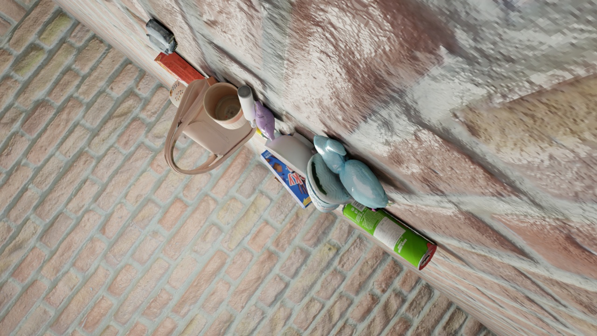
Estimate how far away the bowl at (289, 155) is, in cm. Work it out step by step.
Edge pixels: (266, 142), (306, 174)
Actual span parallel to the image plane ≈ 10.7 cm
Apparent span = √((306 − 266)² + (174 − 142)²) = 51 px
Focal length ≈ 430 px
Distance from the camera = focal length × actual span / apparent span = 430 × 10.7 / 51 = 90.2 cm
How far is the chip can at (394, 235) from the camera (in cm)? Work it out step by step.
Edge pixels: (351, 202), (430, 260)
Actual span parallel to the image plane ≈ 23.9 cm
Apparent span = √((430 − 351)² + (260 − 202)²) = 98 px
Distance from the camera = focal length × actual span / apparent span = 430 × 23.9 / 98 = 104.9 cm
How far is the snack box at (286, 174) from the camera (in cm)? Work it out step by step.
Edge pixels: (264, 145), (310, 199)
Actual span parallel to the image plane ≈ 15.9 cm
Apparent span = √((310 − 264)² + (199 − 145)²) = 71 px
Distance from the camera = focal length × actual span / apparent span = 430 × 15.9 / 71 = 96.3 cm
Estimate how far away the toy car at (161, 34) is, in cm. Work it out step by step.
Edge pixels: (145, 24), (175, 49)
Actual span parallel to the image plane ≈ 7.9 cm
Apparent span = √((175 − 145)² + (49 − 24)²) = 39 px
Distance from the camera = focal length × actual span / apparent span = 430 × 7.9 / 39 = 87.1 cm
